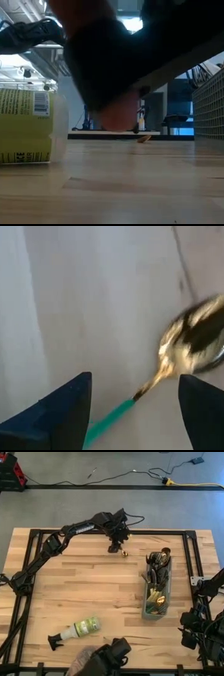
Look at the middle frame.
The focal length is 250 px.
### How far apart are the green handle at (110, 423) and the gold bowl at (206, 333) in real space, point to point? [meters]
0.071m.

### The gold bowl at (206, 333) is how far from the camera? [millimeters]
132mm.

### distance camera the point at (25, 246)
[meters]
0.143m.

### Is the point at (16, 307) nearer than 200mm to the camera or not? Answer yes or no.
Yes.

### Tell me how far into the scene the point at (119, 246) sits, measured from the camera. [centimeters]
14.4cm.

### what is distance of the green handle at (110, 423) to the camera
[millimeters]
131mm.

